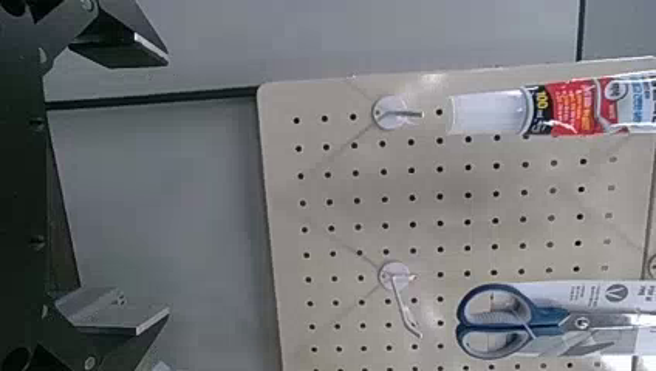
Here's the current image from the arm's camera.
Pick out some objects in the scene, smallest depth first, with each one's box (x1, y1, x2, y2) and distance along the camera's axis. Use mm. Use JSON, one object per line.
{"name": "red glue tube", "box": [449, 71, 656, 136], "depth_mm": 227}
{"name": "blue-handled scissors", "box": [456, 283, 656, 360], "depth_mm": 289}
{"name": "white hook", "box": [373, 96, 424, 130], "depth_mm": 335}
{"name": "beige pegboard", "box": [258, 59, 656, 371], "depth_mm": 350}
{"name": "white hook", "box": [379, 261, 422, 339], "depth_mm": 364}

